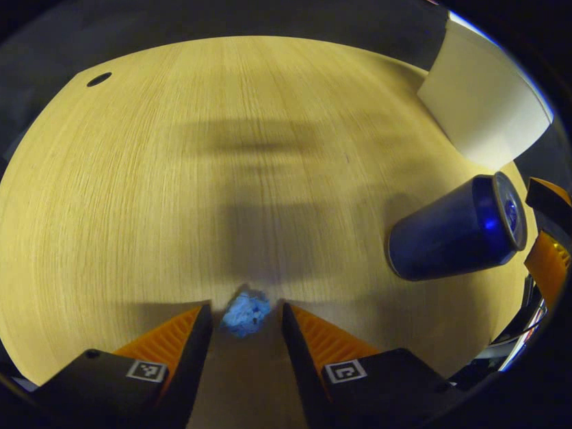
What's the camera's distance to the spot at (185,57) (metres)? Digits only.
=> 0.275
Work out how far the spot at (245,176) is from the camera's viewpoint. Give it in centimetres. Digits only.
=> 19.1
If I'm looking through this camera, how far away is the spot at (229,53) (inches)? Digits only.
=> 11.7
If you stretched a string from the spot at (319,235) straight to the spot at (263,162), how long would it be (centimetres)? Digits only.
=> 9.2
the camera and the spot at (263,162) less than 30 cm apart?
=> yep
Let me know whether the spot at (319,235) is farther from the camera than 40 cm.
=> nope
